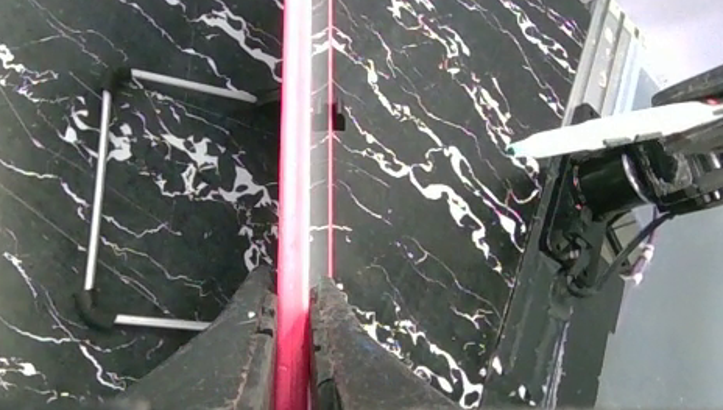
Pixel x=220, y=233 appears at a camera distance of 0.413 meters.
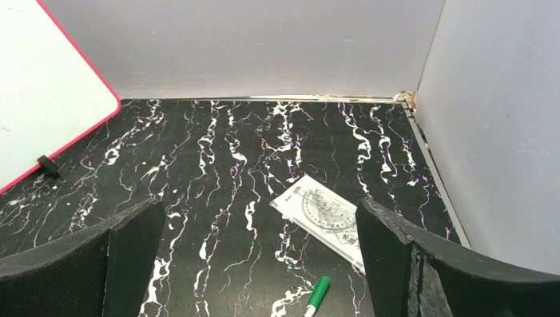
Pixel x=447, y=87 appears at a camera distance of 0.600 meters.
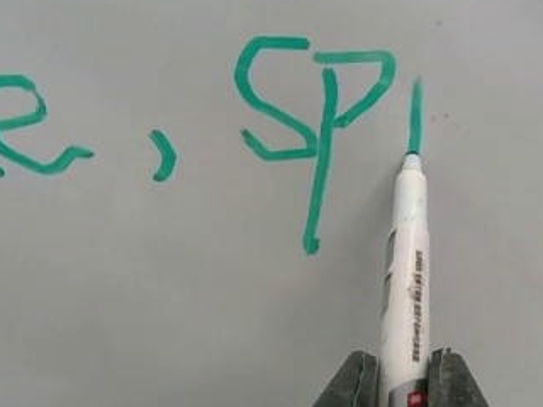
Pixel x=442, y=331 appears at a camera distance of 0.222 meters.
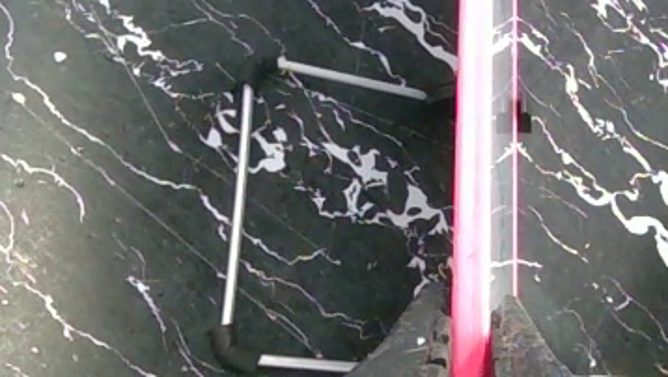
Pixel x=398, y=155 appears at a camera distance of 0.443 meters.
